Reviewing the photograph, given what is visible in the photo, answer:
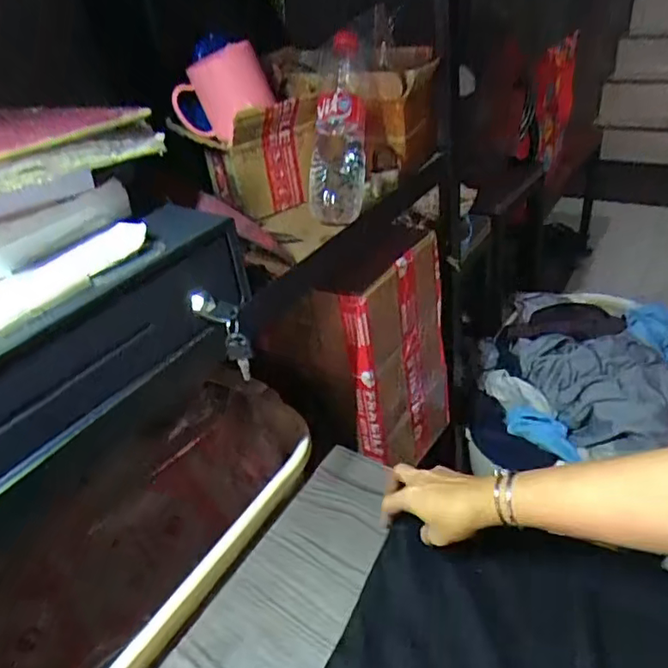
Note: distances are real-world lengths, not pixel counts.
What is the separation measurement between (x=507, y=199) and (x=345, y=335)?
2.368 ft

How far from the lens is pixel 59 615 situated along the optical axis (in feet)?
2.25

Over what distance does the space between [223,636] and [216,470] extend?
23.2 cm

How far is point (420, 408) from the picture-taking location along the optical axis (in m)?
0.90

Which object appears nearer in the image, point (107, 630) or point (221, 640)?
point (221, 640)

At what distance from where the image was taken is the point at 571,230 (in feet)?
8.89

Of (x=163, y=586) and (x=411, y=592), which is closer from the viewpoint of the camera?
(x=411, y=592)

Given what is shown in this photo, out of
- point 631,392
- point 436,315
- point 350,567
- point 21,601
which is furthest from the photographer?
point 631,392

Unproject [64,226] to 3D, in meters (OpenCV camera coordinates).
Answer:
(-0.219, -0.088, 0.453)

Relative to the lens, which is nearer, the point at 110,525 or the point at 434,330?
the point at 110,525

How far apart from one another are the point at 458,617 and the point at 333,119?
0.55 meters

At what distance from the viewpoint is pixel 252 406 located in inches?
29.46

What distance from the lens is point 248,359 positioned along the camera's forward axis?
0.47 metres

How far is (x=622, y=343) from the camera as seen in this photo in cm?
115.5

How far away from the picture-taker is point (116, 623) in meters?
0.69

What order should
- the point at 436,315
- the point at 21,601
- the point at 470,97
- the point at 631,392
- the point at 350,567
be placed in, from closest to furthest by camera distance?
1. the point at 350,567
2. the point at 21,601
3. the point at 436,315
4. the point at 631,392
5. the point at 470,97

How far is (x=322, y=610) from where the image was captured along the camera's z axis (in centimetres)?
56.3

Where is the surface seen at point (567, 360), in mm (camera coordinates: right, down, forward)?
(475, 53, 1131)

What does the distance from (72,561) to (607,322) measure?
1.14 metres

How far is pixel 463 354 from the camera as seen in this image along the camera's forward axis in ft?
4.01

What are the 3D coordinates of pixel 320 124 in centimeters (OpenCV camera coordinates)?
(-1.6, -25.0, 66.2)

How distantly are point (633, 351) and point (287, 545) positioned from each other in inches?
33.58

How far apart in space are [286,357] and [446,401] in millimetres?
330
